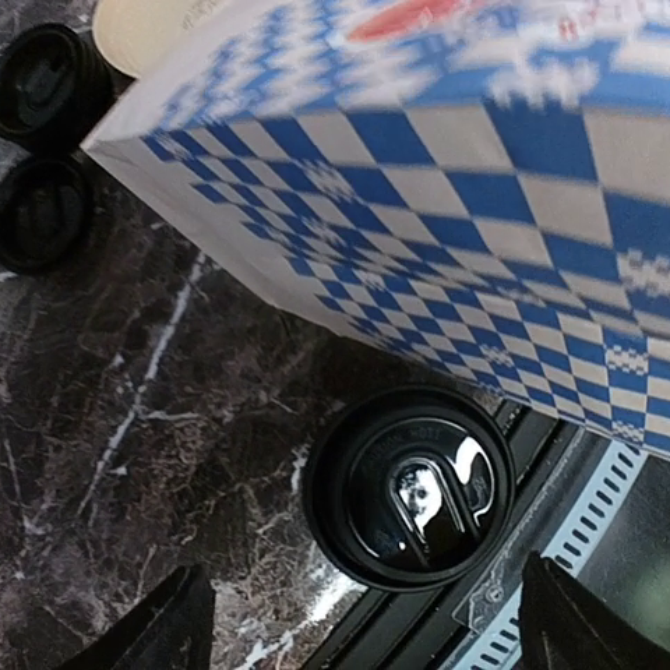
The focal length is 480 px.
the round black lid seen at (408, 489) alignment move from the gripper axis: Right 0.017 meters, down 0.035 meters
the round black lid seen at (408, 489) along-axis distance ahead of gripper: 0.072 meters
